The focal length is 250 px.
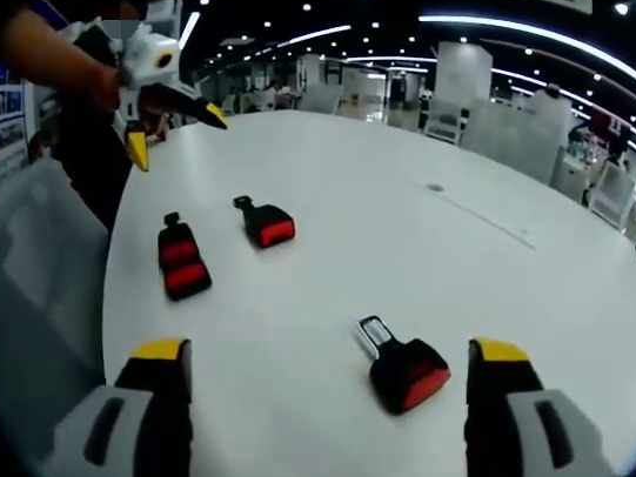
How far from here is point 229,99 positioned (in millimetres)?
4883

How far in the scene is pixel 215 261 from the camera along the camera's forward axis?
11.10 inches

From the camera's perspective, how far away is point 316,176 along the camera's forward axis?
0.51 metres

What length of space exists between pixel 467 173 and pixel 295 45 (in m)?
6.48

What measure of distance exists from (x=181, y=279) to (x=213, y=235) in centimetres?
11.5

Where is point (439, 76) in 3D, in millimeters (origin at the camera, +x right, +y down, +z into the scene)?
(2405, -3193, 3745)

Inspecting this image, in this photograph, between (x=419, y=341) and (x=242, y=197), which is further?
(x=242, y=197)

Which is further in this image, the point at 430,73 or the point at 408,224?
the point at 430,73

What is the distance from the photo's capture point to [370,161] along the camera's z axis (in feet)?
2.04

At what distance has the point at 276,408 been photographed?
0.15 meters

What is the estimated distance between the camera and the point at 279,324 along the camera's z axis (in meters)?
0.21

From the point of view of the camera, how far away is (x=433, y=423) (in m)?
0.13

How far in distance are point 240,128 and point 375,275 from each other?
104.8 cm

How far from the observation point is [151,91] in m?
0.24

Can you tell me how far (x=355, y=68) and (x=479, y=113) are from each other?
18.585 feet

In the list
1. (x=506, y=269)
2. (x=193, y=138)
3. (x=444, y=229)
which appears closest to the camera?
(x=506, y=269)

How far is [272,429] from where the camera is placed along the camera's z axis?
134mm

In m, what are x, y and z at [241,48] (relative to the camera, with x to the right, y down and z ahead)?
(-1.928, -4.775, 4.716)

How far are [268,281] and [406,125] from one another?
5.82 metres

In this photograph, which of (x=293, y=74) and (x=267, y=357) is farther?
(x=293, y=74)

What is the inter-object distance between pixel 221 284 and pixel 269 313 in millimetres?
67

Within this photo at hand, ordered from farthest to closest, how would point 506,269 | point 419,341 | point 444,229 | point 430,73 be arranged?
point 430,73
point 444,229
point 506,269
point 419,341

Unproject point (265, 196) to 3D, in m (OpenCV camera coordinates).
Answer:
(-0.093, -0.073, 0.429)
